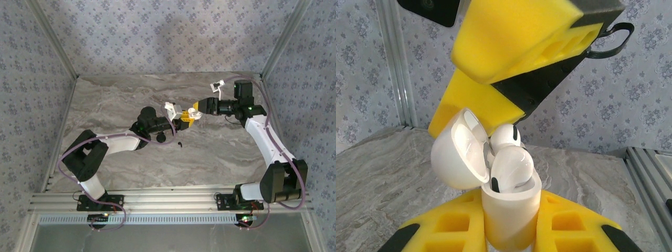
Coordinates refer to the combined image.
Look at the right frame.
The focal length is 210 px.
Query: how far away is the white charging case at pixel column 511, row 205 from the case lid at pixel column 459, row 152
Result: 2.3 centimetres
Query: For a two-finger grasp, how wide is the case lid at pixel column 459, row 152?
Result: 1.8 centimetres
